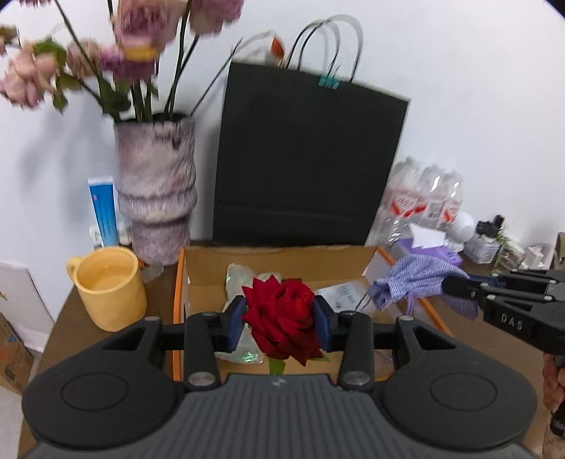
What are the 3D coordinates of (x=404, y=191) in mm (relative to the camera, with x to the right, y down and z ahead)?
(253, -93, 485)

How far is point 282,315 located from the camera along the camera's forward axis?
0.14 m

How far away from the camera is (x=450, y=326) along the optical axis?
39.5cm

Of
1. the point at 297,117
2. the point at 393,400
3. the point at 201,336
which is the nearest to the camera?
the point at 393,400

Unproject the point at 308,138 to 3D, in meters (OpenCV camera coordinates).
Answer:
(0.038, -0.133, 0.335)

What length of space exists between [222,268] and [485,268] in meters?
0.72

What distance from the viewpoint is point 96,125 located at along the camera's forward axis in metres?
0.37

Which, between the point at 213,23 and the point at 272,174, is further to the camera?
the point at 272,174

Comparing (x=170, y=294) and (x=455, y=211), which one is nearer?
(x=170, y=294)

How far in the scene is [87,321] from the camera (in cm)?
29.3

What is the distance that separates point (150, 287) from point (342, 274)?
0.33 m

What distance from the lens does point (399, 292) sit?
0.21 m

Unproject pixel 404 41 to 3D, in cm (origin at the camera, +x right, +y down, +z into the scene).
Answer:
(23.7, -37.2, 35.5)

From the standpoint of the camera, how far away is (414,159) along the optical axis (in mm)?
458

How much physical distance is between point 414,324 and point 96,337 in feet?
1.22

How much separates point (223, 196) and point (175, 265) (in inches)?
6.43

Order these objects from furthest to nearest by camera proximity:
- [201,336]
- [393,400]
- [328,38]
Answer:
[328,38] > [201,336] > [393,400]

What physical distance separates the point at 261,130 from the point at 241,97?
5.2cm

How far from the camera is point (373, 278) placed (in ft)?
1.50

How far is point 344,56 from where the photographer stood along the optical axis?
1.222 ft

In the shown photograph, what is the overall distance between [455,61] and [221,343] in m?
0.64

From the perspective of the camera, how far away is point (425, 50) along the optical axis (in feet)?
1.20

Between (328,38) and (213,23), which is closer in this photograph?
(213,23)
